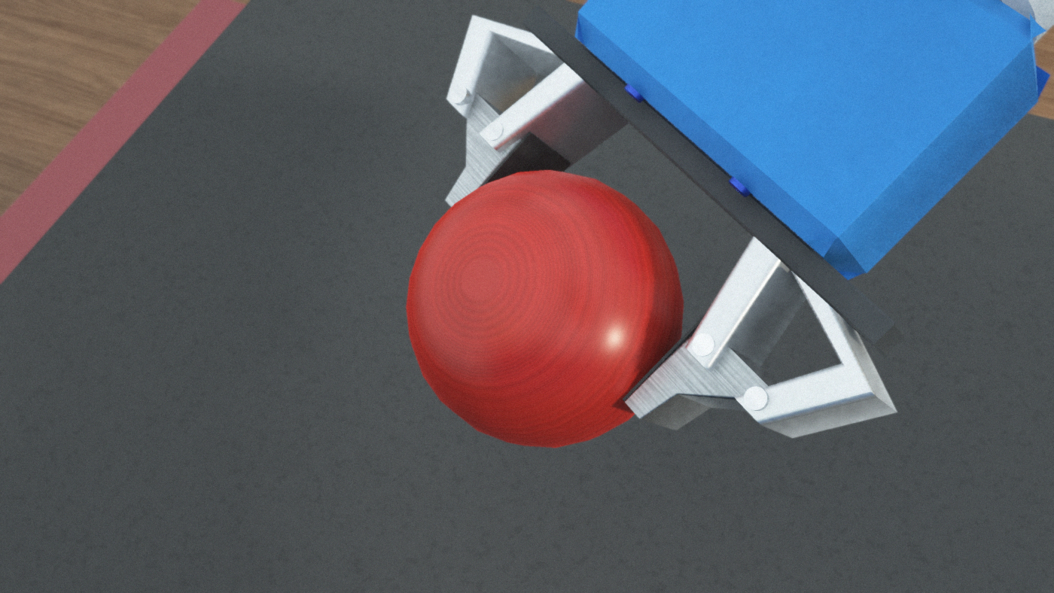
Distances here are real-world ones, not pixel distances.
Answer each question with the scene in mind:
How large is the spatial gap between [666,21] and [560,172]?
40 millimetres

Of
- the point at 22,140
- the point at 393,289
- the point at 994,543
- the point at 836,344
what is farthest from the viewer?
the point at 22,140

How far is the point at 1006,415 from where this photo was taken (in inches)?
13.10

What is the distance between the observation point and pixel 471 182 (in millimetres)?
244

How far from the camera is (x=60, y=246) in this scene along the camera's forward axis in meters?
0.38

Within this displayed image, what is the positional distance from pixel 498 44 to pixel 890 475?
180 millimetres

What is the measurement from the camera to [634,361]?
0.21 meters

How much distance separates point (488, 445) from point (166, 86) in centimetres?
80.9

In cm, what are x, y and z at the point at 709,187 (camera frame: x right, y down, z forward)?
(3.9, -2.3, 22.0)

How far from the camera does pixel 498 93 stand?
0.26m

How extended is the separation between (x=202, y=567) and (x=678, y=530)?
0.459ft

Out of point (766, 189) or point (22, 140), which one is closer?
point (766, 189)

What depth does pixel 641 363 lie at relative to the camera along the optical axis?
0.21 m

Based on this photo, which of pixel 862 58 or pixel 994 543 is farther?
pixel 994 543

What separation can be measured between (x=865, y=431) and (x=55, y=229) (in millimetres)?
292

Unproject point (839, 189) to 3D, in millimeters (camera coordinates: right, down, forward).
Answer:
(60, -20, 198)

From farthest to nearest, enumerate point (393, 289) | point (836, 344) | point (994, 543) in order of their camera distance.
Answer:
point (393, 289), point (994, 543), point (836, 344)

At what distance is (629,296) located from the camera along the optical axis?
0.683 ft

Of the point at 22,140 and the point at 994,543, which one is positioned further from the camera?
the point at 22,140

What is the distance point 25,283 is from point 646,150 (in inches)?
9.14

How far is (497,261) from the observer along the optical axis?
0.21m

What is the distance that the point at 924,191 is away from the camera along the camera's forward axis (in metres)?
0.21

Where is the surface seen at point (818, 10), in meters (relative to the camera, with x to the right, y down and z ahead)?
(0.058, -0.057, 0.208)
